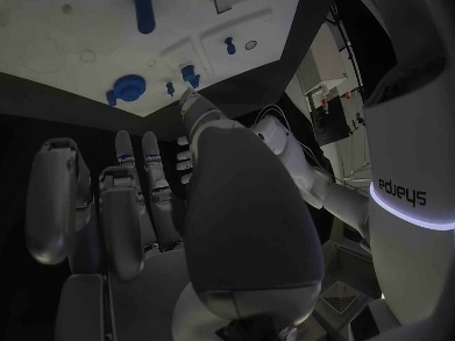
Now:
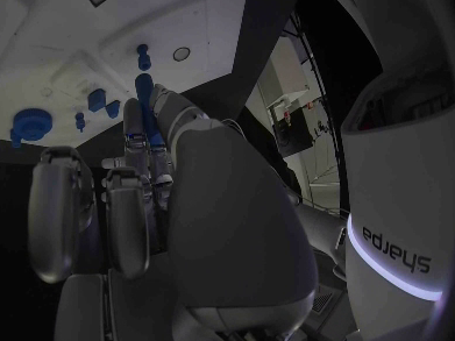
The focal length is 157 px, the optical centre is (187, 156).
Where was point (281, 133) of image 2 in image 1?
[318, 120]
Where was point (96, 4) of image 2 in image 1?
[219, 12]
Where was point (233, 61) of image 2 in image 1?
[282, 50]
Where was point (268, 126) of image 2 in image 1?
[305, 112]
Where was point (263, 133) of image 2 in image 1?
[301, 119]
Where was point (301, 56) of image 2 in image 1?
[339, 43]
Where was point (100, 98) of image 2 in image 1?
[191, 71]
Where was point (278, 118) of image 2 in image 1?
[316, 105]
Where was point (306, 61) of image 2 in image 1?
[344, 48]
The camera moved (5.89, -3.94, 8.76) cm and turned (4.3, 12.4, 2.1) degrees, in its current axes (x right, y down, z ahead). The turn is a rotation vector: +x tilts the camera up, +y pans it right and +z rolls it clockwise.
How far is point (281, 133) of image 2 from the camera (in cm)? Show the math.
Same point in image 1: (318, 120)
Lens distortion: too large to triangulate
Depth ≈ 163.7 cm
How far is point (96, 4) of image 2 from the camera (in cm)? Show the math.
Same point in image 1: (219, 12)
Lens distortion: too large to triangulate
Depth ≈ 7.5 cm
